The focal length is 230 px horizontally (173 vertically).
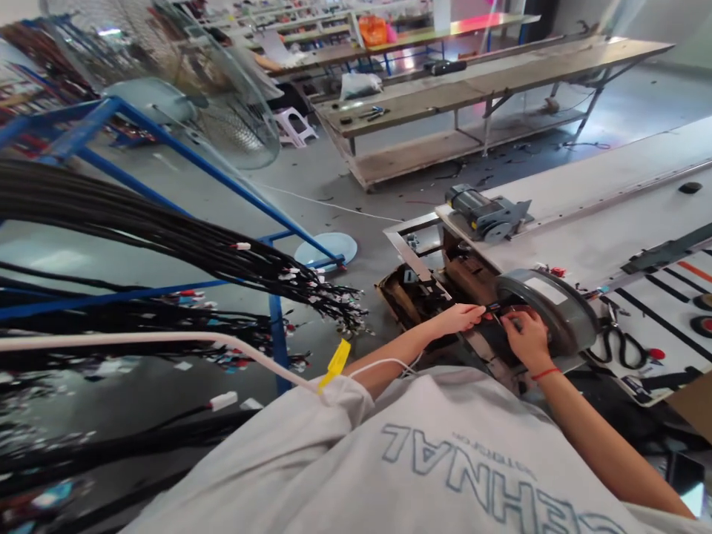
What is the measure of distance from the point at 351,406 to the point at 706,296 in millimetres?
822

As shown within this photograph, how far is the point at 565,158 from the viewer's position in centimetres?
183.9

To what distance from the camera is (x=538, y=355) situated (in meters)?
0.316

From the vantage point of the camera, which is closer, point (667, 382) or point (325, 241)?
point (667, 382)

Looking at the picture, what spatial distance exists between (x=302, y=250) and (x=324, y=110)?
1302 mm

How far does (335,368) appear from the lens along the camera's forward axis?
0.182 metres

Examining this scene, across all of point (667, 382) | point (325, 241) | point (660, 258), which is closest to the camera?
point (667, 382)

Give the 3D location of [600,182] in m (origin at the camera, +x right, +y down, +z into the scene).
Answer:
(0.794, -0.375, 0.573)

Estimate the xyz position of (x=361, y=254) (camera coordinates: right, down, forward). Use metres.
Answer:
(0.060, -0.140, 2.028)

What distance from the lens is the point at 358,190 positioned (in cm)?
237.5

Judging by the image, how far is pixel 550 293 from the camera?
0.307 metres

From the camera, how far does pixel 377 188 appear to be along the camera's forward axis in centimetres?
220.7

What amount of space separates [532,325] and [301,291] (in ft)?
2.337

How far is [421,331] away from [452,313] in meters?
0.074

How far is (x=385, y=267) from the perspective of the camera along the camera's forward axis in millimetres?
1839

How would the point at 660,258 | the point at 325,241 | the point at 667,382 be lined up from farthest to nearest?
the point at 325,241 > the point at 660,258 > the point at 667,382

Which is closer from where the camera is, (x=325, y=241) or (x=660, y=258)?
(x=660, y=258)

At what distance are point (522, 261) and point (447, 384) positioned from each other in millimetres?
433

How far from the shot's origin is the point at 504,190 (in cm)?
71.8

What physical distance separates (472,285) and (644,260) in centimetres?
48.6

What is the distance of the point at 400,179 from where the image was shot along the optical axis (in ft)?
7.057

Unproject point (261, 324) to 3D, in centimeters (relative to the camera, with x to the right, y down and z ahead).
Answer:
(-38.1, 33.0, 120.8)
